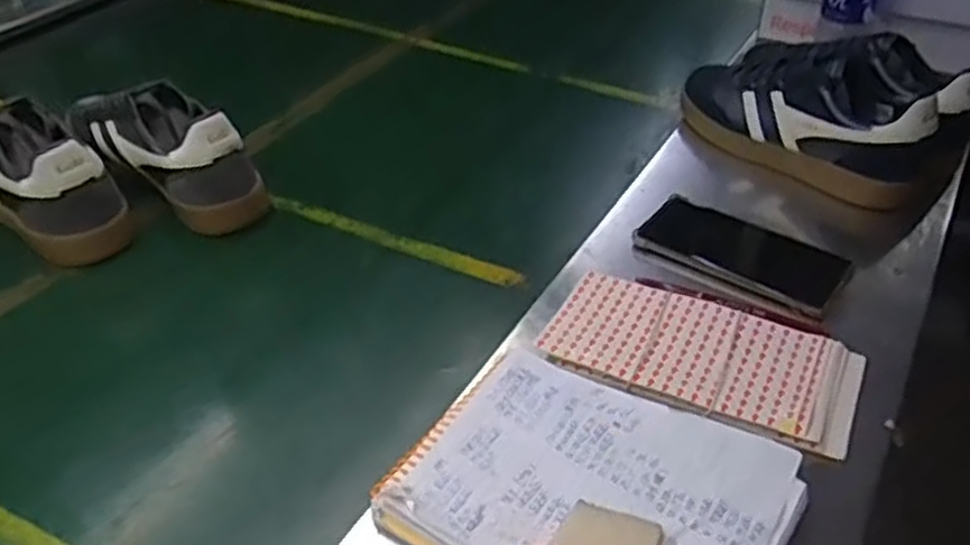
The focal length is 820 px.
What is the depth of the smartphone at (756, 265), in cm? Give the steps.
Opposite edges: (643, 222), (838, 293)
True size across the view ≈ 16.5 cm
Size in the image = √((838 − 643)² + (293 − 222)²) = 208 px
Distance from the camera = focal length × true size / size in the image = 820 × 16.5 / 208 = 65.0 cm
